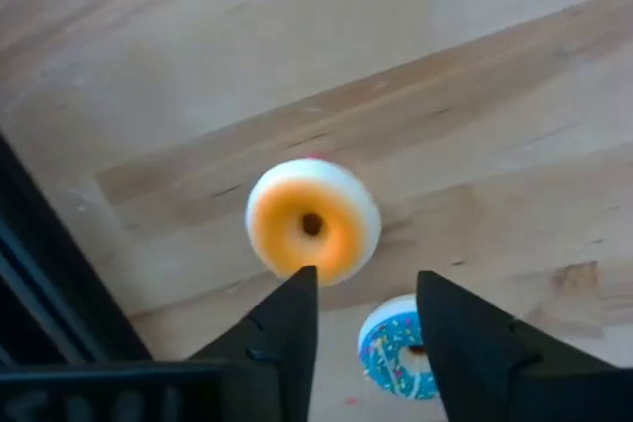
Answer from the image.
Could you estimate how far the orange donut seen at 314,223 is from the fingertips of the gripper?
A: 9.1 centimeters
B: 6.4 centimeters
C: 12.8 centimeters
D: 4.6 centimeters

D

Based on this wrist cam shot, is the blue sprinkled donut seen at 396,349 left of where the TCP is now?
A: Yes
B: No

B

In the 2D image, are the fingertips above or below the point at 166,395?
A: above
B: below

A

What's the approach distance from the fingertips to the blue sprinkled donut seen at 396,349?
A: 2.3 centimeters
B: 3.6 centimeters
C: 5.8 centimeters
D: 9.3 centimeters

B

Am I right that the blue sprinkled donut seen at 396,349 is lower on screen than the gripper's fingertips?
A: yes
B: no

A

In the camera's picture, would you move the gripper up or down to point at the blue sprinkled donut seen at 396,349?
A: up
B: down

B

